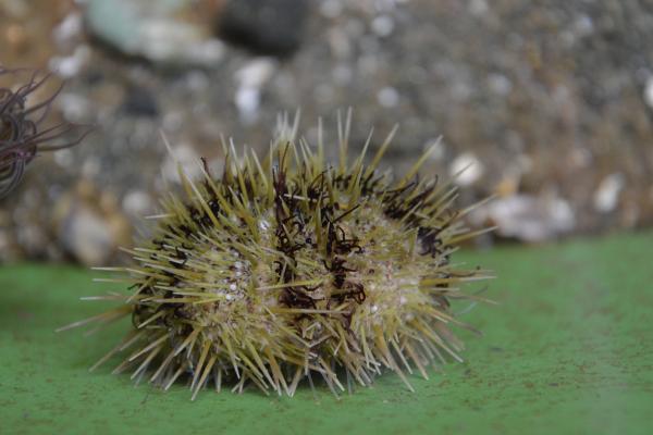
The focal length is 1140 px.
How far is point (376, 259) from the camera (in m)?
0.185
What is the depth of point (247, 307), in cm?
18.1
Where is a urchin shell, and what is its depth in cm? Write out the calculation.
Location: (296, 275)
Endpoints: (74, 324), (476, 233)
Apparent span = sqrt((476 - 74)^2 + (324 - 233)^2) = 412 px
Actual span ≈ 6.7 cm
Depth = focal length * actual span / apparent span = 1140 * 6.7 / 412 = 18.5 cm
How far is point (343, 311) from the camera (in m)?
0.181
